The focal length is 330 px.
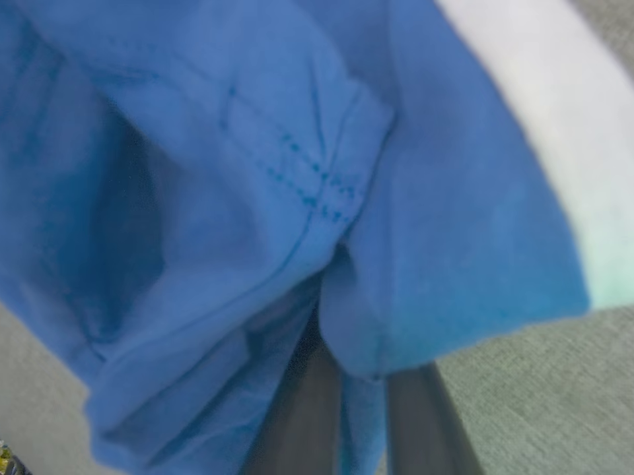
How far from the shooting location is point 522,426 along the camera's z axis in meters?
0.09

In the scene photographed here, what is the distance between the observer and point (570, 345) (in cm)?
8.4

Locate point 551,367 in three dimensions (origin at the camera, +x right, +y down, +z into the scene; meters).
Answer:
(0.066, 0.037, 0.086)

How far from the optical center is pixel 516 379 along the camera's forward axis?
0.09 meters

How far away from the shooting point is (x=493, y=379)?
9.0cm

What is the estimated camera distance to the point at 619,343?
0.08 metres

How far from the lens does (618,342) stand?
3.18 inches

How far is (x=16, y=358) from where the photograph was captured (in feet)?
0.48

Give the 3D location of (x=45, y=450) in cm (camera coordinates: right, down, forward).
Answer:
(-11.9, 9.4, 14.8)

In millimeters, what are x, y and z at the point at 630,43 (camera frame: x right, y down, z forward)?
(87, -54, 79)

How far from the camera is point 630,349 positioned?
80mm

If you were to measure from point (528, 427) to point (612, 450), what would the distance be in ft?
0.08

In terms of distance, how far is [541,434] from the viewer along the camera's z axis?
0.09 m

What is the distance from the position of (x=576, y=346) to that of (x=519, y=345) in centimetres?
1.5
